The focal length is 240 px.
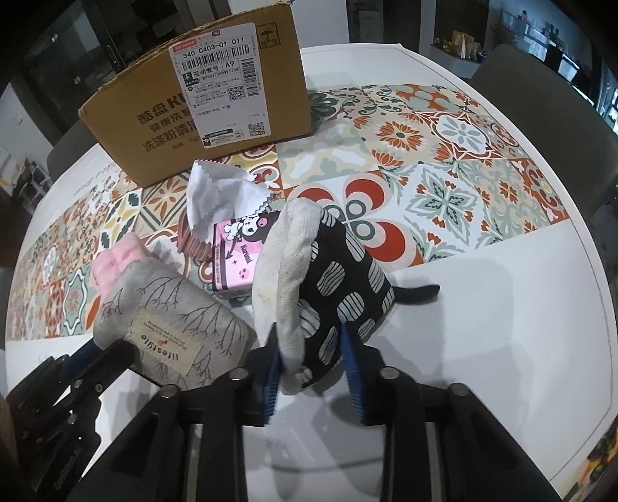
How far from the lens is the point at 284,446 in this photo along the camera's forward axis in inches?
4.92

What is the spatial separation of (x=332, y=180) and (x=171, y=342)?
0.18 meters

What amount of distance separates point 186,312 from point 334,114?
0.27 meters

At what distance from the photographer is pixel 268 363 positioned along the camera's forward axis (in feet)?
0.28

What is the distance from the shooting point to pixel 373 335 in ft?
0.49

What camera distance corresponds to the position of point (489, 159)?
0.649 feet

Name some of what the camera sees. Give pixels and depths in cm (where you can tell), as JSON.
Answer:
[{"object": "white tissue", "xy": [213, 193], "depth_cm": 17.2}, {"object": "chair", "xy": [541, 108]}, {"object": "pink tissue pack", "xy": [240, 251], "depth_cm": 15.2}]

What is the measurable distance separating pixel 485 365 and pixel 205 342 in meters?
0.19

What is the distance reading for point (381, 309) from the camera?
138mm

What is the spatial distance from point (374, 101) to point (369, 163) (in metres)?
0.14

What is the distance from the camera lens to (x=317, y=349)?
0.11 metres

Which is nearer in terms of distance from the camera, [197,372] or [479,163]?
[197,372]

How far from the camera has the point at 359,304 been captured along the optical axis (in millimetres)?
124

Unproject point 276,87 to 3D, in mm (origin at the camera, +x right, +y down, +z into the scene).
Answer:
(-32, -162, 170)

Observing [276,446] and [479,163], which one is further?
[479,163]

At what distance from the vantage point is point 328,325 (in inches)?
4.45

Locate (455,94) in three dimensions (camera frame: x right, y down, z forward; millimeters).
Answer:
(235, -282, 261)

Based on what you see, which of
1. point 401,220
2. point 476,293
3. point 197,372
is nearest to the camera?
point 197,372
